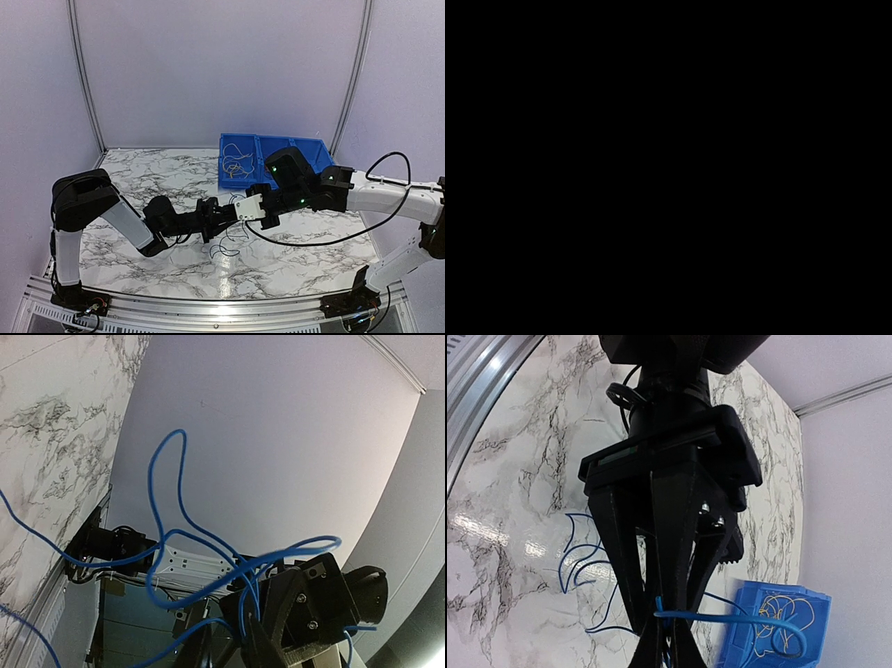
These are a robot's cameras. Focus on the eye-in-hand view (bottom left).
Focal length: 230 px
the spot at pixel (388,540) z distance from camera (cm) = 105
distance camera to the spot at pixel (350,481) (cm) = 75
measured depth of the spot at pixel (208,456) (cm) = 62
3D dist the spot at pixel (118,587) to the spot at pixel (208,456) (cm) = 242
